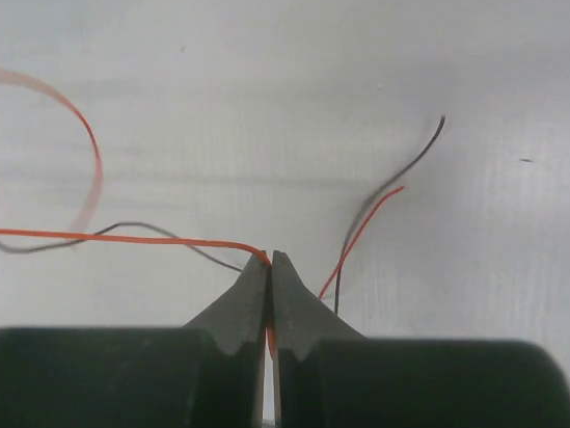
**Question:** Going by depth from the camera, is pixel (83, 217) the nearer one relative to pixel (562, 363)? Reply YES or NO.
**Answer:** NO.

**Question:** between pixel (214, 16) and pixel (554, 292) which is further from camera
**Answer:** Pixel (214, 16).

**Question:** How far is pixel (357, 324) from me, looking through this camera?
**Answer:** About 261 millimeters.

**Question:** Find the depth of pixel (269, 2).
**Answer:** About 245 millimeters.

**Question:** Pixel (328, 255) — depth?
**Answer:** About 259 millimeters.

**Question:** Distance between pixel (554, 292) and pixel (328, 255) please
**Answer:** About 124 millimeters.

